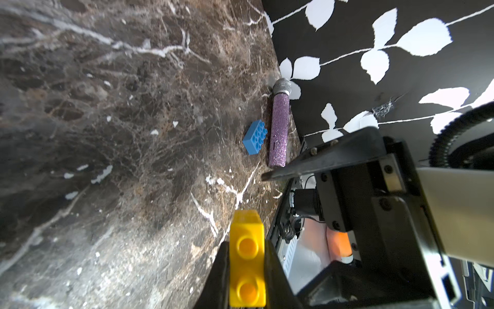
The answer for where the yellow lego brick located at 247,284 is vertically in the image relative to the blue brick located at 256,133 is down.
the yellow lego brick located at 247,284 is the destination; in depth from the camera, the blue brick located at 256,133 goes closer
